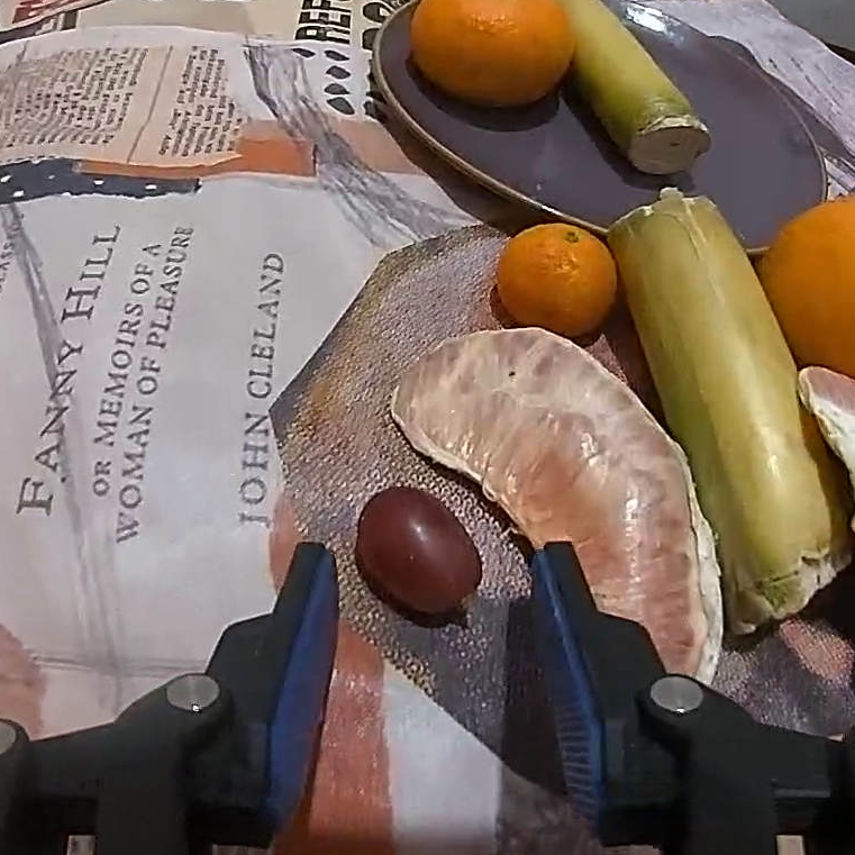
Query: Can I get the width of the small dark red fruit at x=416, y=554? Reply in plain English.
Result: The small dark red fruit at x=416, y=554 is approximately 26 millimeters in width.
